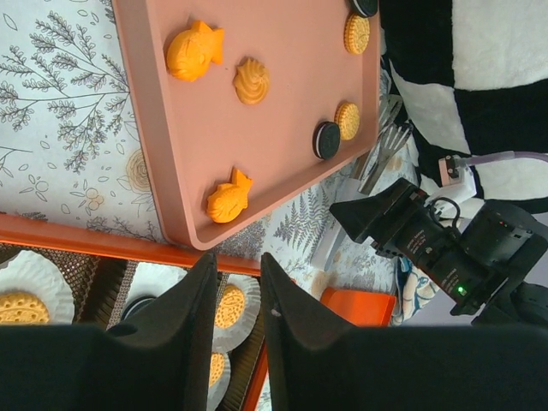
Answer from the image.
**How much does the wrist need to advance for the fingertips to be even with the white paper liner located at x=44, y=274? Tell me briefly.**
Estimated 2 in.

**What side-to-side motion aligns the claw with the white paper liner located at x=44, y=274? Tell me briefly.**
It's 6 in left.

